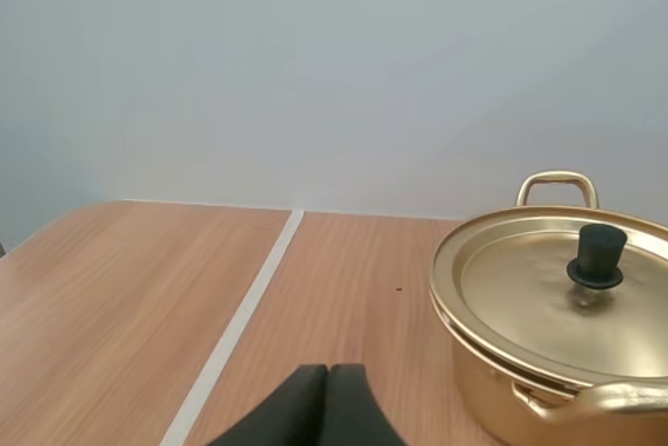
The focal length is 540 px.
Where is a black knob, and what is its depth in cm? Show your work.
Pixel: (594, 268)
Edge pixels: (593, 288), (599, 224)
Size in pixels = √((599 − 593)² + (288 − 224)²) = 64 px
Physical size ≈ 3.3 cm
Depth = focal length × physical size / size in pixels = 540 × 3.3 / 64 = 27.8 cm
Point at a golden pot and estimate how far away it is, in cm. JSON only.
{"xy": [594, 356], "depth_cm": 23.5}
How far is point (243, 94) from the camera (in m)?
0.46
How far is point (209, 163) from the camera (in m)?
0.51
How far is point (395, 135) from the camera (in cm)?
46.7
